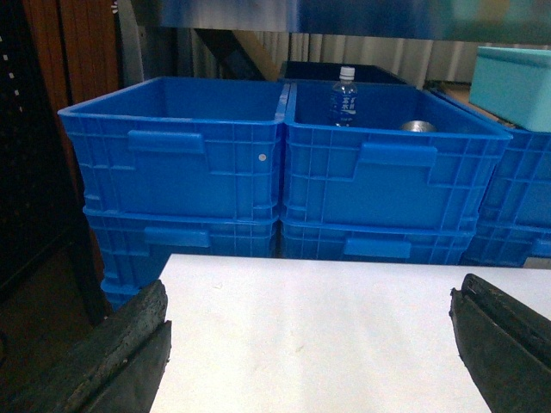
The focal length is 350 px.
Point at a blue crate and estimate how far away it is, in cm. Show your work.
Position in the image: (167, 145)
Edge pixels: (71, 139), (279, 152)
Span in the image = sqrt((279 - 71)^2 + (152 - 139)^2) = 208 px
Physical span: about 29.4 cm
Depth = focal length * physical span / span in the image = 350 * 29.4 / 208 = 49.5 cm
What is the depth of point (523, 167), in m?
0.530
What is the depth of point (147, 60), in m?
0.783
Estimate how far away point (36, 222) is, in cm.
89.8
